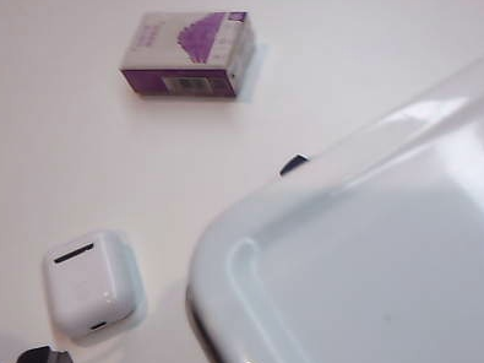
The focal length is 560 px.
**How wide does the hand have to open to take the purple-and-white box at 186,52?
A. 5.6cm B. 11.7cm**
A

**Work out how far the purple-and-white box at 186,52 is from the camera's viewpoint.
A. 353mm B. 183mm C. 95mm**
A

